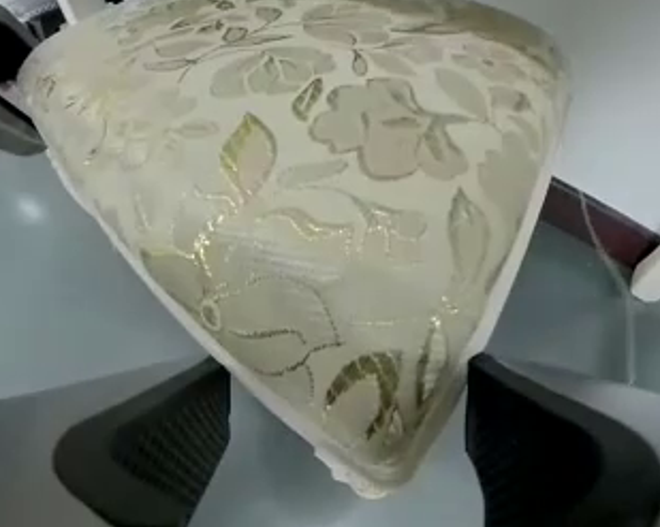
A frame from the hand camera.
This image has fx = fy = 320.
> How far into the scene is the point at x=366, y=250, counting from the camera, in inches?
4.0 inches.
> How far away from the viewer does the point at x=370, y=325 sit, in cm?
9.8 centimeters.
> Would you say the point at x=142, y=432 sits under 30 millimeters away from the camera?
No.
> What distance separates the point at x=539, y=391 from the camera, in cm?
6.4 centimeters.
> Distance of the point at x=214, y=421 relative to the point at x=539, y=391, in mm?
82 millimeters.
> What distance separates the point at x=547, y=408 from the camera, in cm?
5.6 centimeters.
